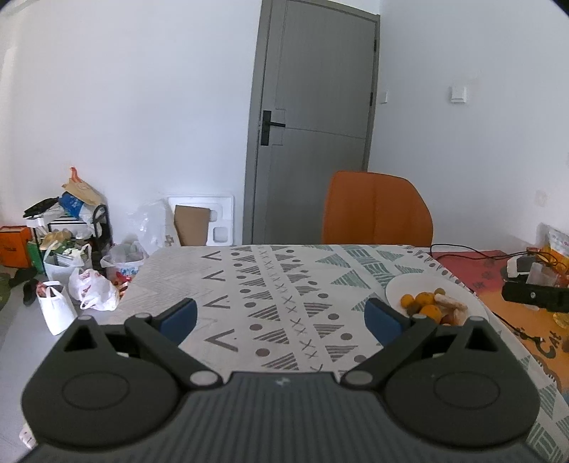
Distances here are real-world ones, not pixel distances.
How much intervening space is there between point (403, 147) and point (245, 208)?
1132 millimetres

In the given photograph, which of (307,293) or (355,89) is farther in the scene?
(355,89)

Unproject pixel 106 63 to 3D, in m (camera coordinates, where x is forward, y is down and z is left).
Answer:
(1.205, -1.194, 1.204)

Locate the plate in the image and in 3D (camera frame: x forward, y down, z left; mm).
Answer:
(395, 296), at (428, 101, -197)

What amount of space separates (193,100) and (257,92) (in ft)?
1.38

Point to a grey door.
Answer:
[313,125]

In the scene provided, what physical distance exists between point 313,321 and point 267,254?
0.759ft

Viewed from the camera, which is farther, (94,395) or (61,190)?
(61,190)

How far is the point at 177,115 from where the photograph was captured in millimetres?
1491

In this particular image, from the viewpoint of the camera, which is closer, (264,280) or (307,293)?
(307,293)

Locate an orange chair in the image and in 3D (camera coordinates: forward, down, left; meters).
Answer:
[377,210], at (0.962, -0.105, -0.359)

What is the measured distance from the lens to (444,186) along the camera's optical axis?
1.14 metres

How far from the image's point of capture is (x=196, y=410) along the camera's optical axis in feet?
0.15

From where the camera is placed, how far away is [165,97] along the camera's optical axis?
56.05 inches

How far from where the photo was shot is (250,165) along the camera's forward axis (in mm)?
1715

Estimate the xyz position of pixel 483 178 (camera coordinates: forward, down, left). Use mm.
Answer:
(882, -259, -868)

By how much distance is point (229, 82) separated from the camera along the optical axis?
58.14 inches

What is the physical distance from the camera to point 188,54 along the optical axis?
1338 mm

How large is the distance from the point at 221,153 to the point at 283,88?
23.62 inches

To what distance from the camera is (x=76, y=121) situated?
4.281 ft
